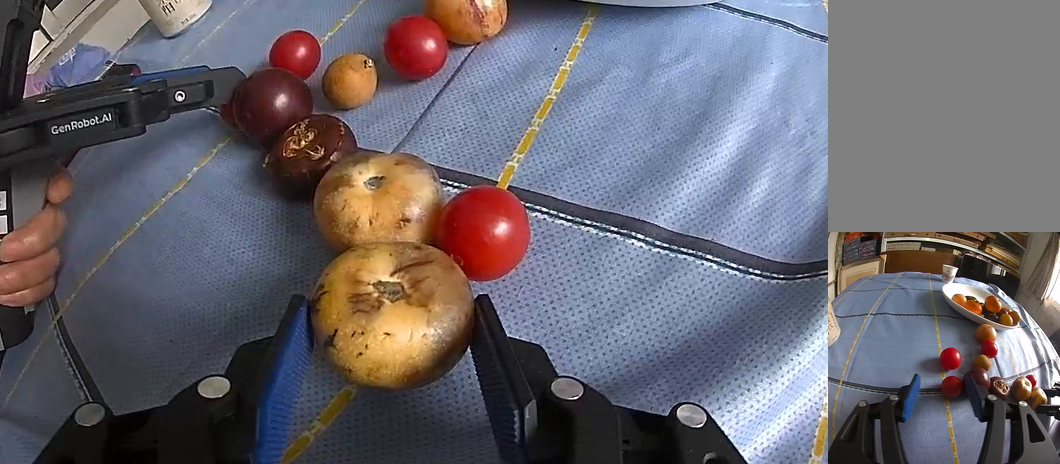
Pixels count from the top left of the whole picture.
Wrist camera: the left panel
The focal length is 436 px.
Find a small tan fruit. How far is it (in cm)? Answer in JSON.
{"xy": [349, 80], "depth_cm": 20.3}
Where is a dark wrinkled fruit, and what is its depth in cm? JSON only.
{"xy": [310, 147], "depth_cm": 17.8}
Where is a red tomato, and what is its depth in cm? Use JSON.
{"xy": [483, 233], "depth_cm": 12.5}
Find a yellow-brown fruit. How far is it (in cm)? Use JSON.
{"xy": [391, 315], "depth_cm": 10.3}
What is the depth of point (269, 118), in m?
0.195
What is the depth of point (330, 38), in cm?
26.7
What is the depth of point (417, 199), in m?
0.139
